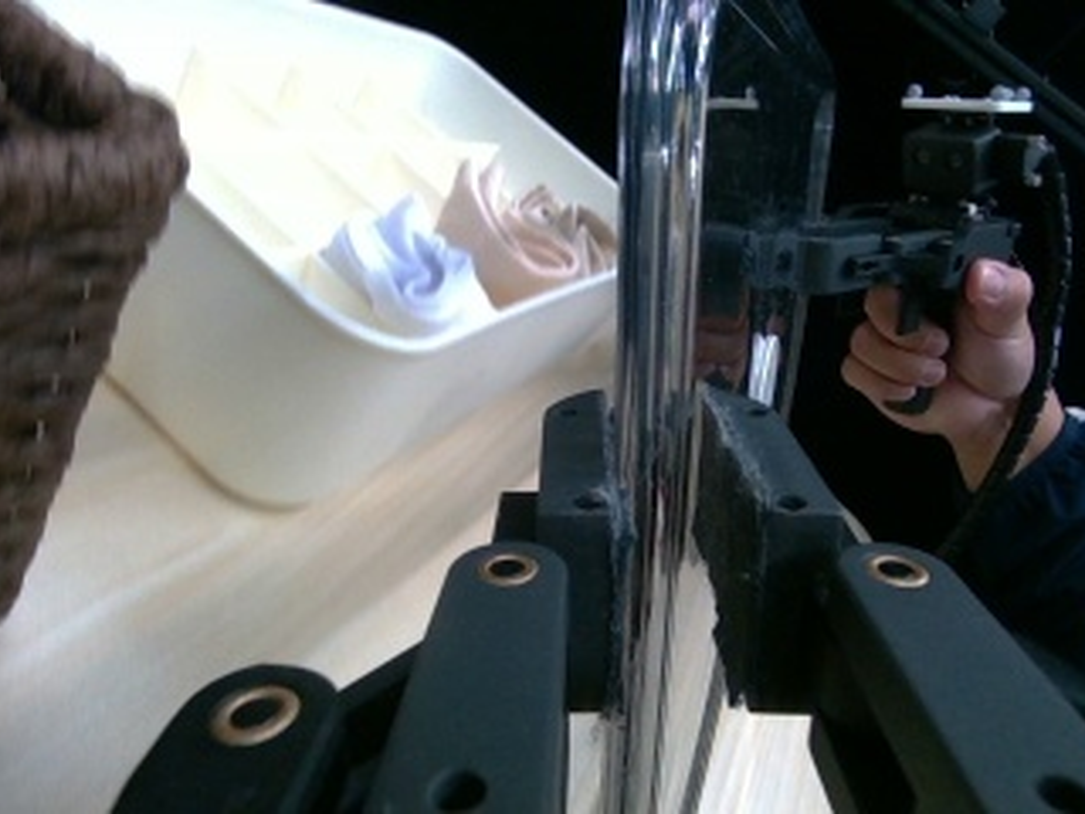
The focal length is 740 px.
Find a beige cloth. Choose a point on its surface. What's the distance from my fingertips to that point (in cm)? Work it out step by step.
Where the fingertips would meet: at (652, 456), depth ≈ 11.4 cm
Beige cloth: at (537, 242), depth ≈ 30.0 cm
Forward = object depth - fingertip depth = 30.0 - 11.4 = 18.6 cm
Right of the fingertips ≈ -3.1 cm
Down from the fingertips ≈ -7.5 cm
Total distance = √(forward² + right² + down²) = √(18.6² + (-3.1)² + (-7.5)²) = 20.3 cm
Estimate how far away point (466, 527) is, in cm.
26.3
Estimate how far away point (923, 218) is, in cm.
35.6
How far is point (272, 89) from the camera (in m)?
0.354
